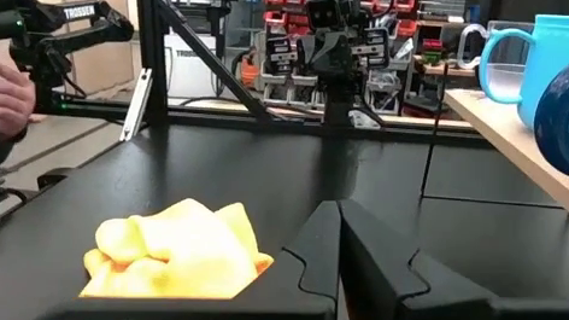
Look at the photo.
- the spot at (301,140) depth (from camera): 74 cm
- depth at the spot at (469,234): 45 cm
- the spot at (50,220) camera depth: 45 cm
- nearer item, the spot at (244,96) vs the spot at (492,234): the spot at (492,234)
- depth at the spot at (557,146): 19 cm
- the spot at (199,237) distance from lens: 34 cm
